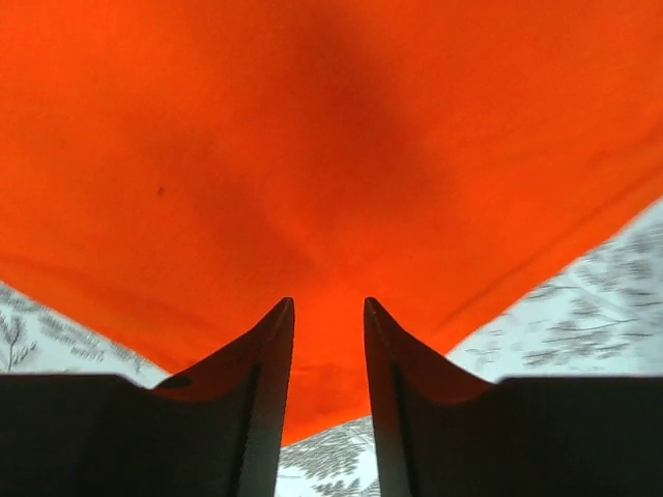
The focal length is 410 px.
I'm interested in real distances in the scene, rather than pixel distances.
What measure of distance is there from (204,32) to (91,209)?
0.090m

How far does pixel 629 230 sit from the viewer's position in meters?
0.194

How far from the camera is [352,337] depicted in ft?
0.718

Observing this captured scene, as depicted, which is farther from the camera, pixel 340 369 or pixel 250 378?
pixel 340 369

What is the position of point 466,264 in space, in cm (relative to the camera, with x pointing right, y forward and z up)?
(6.6, 19.9, -0.6)

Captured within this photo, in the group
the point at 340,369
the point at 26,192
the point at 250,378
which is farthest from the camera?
the point at 340,369

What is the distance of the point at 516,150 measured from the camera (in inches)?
6.78

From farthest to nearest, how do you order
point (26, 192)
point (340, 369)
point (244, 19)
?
point (340, 369) → point (26, 192) → point (244, 19)

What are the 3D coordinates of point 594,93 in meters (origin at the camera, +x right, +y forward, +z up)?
(0.105, 0.162, 0.064)

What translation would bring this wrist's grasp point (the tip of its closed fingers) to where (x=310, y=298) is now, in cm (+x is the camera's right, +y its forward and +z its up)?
(-0.9, 5.6, -0.4)

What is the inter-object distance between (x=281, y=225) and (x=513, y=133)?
0.107m

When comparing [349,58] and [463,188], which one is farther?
[463,188]

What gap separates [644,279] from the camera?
0.208 metres

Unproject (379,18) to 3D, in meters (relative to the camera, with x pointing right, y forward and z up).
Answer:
(0.017, 0.146, 0.085)

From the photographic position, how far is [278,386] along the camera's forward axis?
0.096 meters

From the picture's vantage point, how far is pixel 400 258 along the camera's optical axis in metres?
0.196

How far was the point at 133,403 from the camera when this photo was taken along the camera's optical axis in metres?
0.035

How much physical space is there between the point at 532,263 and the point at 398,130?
0.097 m

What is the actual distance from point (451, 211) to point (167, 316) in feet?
0.488

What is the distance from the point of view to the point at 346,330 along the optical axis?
0.217 m

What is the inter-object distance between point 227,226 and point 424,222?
0.090 meters

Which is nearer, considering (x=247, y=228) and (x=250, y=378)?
(x=250, y=378)

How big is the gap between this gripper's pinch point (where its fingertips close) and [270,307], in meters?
0.065

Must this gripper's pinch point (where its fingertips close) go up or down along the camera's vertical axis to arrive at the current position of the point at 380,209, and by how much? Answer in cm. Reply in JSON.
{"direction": "up", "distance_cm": 3.9}

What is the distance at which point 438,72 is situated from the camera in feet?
0.512

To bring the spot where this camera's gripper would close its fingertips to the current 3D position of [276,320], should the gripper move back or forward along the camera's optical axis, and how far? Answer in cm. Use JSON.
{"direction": "back", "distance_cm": 3.3}

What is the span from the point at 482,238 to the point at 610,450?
171mm
